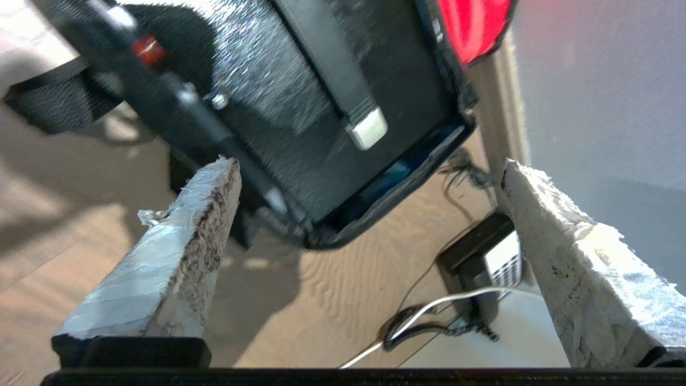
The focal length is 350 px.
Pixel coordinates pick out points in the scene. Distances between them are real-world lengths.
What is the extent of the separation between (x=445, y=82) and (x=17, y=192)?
40.4cm

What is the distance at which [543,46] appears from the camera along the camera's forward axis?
379 mm

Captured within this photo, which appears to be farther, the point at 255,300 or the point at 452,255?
the point at 452,255

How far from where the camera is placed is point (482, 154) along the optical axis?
573 millimetres

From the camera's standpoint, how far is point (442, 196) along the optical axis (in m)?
0.576

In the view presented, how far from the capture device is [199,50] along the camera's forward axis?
0.672 feet

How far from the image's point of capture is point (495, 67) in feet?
1.479

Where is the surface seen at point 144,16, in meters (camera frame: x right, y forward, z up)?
(-0.109, 0.186, 0.098)

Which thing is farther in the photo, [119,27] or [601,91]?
[601,91]

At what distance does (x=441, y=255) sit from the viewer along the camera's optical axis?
0.635 metres

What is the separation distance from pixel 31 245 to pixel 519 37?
569 mm

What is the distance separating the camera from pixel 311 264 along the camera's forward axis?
1.679ft

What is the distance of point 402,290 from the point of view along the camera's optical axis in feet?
2.077

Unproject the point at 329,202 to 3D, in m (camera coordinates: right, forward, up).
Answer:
(-0.013, 0.288, -0.006)

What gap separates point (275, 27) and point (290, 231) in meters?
0.144

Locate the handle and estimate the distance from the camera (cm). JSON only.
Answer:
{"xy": [335, 69], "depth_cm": 24.0}

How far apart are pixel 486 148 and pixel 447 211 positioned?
12.3cm

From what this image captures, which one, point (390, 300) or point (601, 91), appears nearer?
point (601, 91)
